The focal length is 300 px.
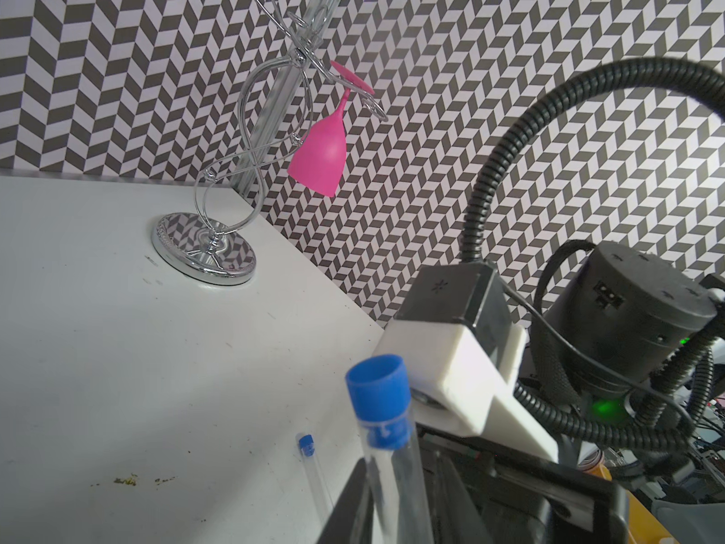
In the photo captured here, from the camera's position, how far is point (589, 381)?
5.68 inches

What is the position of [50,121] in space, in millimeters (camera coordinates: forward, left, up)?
(440, 397, 178)

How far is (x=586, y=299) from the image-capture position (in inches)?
5.68

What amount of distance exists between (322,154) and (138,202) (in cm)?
29.6

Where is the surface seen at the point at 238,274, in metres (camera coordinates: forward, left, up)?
(0.506, 0.194, -0.006)

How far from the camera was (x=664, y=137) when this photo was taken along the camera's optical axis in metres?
0.49

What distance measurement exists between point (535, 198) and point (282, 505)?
0.62 meters

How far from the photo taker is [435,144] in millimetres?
634

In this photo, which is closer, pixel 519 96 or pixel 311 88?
pixel 519 96

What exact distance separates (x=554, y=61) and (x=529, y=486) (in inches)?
25.85

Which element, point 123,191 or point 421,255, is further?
point 421,255

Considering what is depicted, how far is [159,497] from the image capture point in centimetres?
26.1

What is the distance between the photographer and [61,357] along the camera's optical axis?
0.985 feet

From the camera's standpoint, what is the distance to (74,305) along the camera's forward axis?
0.34m

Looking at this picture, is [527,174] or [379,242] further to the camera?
[379,242]

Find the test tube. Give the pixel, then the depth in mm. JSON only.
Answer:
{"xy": [392, 470], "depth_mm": 70}

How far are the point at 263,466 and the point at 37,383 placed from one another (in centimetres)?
20.4

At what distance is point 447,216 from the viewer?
65.3 centimetres
